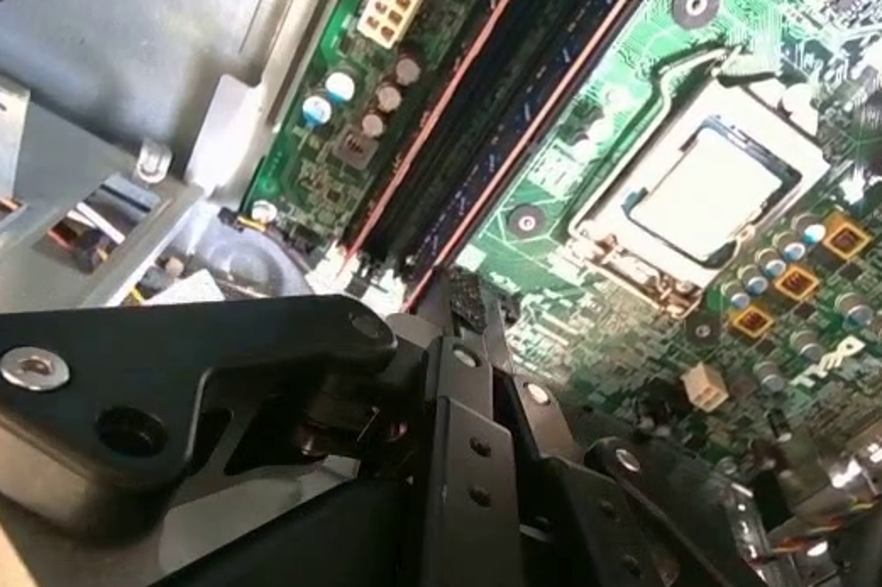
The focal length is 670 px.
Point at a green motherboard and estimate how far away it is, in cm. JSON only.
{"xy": [811, 330], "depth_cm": 22.9}
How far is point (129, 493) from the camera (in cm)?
6.4
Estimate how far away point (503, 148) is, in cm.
18.5
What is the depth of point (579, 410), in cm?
26.3
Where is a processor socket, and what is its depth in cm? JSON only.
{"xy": [728, 163], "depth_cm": 19.2}
